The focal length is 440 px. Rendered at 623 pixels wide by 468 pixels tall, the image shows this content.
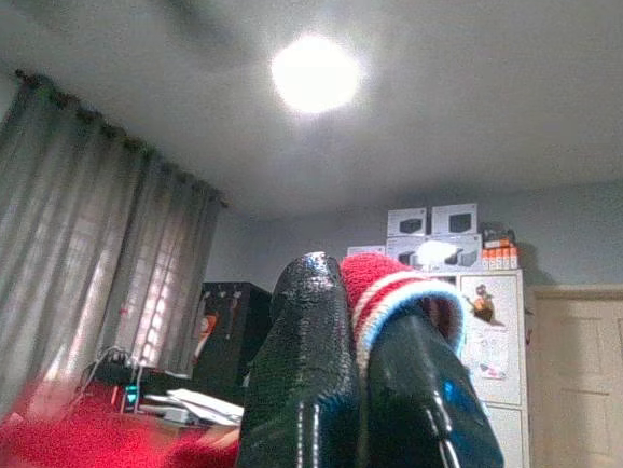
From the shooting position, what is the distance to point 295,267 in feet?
0.266

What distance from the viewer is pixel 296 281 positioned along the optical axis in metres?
0.076

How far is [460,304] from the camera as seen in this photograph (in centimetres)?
8.4

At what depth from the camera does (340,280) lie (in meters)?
0.077

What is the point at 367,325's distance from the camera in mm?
69

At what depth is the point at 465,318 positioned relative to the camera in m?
0.083

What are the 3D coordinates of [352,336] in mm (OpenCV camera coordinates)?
(6, 16, 68)

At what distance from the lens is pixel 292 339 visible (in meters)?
0.064

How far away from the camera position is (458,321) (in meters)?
0.083

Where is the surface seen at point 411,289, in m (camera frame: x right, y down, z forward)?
(0.017, 0.009, 0.074)

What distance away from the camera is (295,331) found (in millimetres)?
65

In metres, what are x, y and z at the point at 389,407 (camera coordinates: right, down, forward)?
(0.011, 0.023, 0.059)
